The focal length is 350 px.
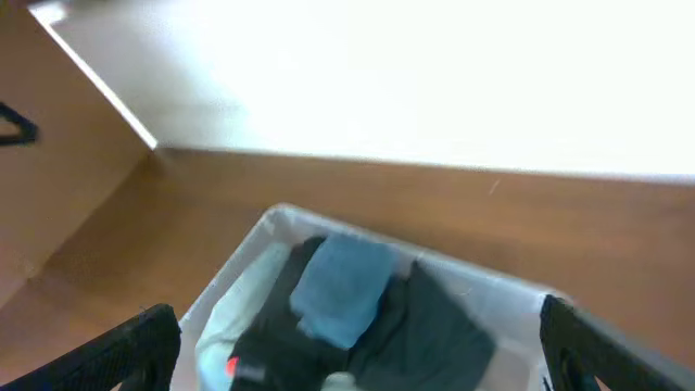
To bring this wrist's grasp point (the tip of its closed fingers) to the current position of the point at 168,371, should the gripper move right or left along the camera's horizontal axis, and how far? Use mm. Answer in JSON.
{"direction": "left", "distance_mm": 44}

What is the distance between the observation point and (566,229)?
1.676 feet

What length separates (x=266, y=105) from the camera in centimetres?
73.4

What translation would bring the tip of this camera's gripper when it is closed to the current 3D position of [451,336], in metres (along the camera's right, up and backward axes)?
(0.105, -0.104, -0.248)

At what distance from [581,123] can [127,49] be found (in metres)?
0.890

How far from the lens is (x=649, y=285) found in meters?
0.434

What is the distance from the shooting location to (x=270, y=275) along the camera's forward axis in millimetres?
471

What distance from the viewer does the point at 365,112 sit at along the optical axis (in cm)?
64.9

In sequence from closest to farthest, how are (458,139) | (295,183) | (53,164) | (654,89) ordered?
(654,89) → (458,139) → (295,183) → (53,164)

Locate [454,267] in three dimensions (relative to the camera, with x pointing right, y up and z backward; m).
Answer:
(0.120, -0.080, -0.382)

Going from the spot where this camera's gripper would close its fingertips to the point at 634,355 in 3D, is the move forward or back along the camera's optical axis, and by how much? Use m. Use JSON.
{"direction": "back", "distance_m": 0.034}

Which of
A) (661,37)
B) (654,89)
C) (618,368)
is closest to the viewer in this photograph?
(618,368)

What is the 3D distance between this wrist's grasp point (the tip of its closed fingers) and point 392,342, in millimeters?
279

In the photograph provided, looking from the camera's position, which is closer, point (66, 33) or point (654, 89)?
point (654, 89)

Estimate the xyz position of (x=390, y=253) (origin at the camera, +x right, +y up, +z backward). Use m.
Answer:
(0.051, -0.066, -0.391)

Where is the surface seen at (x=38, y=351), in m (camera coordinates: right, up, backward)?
(-0.560, -0.288, -0.640)

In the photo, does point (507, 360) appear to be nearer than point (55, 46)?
Yes

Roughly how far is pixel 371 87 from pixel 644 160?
427 millimetres

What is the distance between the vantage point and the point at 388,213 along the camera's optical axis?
0.623 meters

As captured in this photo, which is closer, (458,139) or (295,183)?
(458,139)

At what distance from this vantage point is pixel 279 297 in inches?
16.69

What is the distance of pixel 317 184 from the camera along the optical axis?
0.724 metres

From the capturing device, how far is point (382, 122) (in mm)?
651

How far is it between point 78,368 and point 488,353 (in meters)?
0.355

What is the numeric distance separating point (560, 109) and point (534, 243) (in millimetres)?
199

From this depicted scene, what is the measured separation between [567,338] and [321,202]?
618 mm

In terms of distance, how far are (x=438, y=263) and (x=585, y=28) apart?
33.5cm
